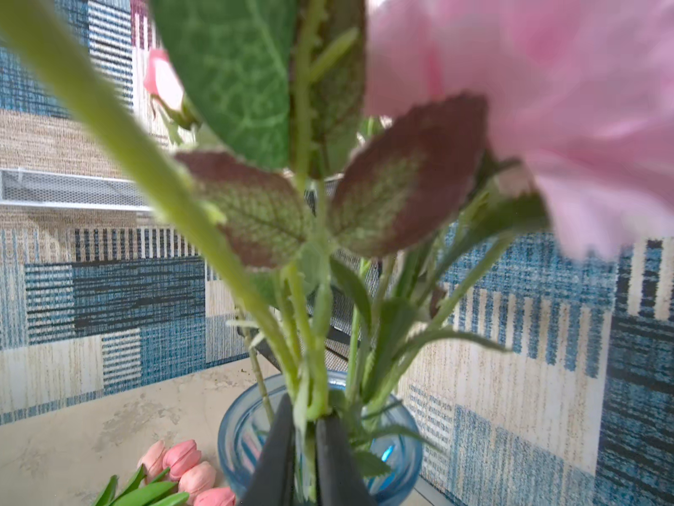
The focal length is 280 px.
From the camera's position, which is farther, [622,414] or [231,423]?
[622,414]

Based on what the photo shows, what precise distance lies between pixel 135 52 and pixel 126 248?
0.380 metres

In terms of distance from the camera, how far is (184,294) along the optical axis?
644 mm

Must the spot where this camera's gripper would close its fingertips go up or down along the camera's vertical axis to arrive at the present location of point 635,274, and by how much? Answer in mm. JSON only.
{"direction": "up", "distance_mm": 33}

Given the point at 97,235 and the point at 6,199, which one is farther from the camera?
the point at 97,235

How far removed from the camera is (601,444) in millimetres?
291

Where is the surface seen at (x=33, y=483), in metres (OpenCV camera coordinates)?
(-0.399, 0.282, 0.331)

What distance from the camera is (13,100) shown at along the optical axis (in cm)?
43.4

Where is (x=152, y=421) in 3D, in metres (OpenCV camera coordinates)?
(-0.320, 0.271, 0.459)

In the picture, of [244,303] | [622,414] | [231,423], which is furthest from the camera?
[622,414]

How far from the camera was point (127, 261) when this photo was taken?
564mm

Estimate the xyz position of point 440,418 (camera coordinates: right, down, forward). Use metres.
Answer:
(0.138, 0.209, 0.407)

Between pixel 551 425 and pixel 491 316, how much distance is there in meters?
0.109

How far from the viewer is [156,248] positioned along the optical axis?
598 millimetres

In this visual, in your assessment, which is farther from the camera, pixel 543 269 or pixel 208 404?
pixel 208 404

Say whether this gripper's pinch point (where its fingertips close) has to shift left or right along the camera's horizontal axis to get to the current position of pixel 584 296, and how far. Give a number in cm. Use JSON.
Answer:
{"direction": "right", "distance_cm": 23.9}

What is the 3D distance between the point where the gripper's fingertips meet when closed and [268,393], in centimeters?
8.8

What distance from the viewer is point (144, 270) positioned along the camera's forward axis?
586 millimetres

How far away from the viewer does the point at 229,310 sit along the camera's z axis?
2.361 feet

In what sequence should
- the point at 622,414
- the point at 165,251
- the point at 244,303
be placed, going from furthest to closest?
the point at 165,251 → the point at 622,414 → the point at 244,303

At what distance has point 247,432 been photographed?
0.485ft

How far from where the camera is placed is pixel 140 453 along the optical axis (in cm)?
39.3

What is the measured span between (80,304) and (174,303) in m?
0.176

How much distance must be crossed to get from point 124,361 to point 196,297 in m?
0.193

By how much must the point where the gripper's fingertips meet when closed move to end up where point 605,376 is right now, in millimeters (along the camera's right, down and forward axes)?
(250, 54, 192)

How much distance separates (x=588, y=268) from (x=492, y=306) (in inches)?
3.69

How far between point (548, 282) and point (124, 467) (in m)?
0.571
